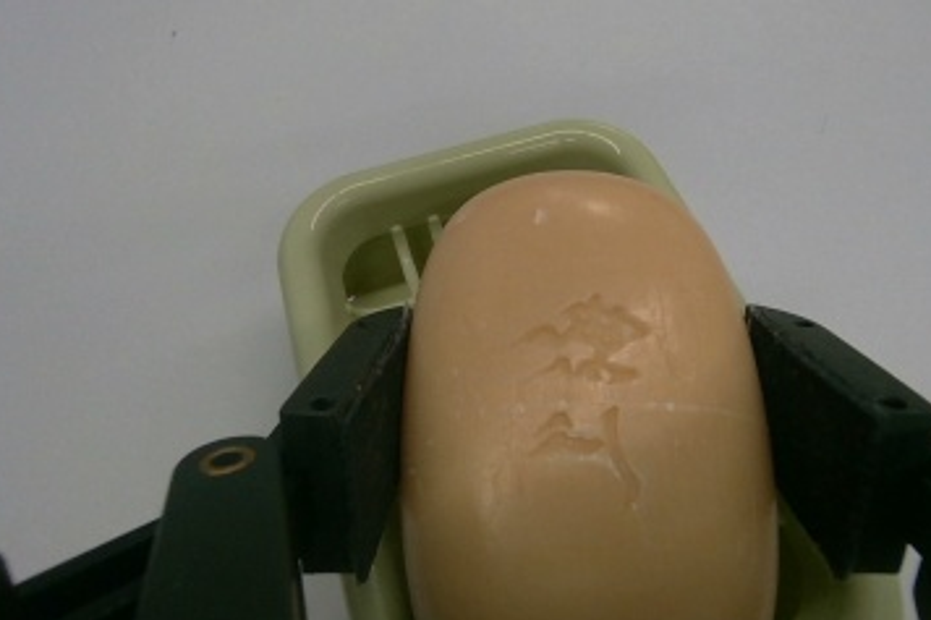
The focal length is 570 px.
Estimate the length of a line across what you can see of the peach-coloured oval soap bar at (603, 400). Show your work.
Real size: about 5.2 cm
Endpoints: (406, 400), (759, 400)
Size in the image = 759 - 406 = 353 px
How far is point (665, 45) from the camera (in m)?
0.191
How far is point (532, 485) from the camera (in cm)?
7.1
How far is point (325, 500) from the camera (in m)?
0.068
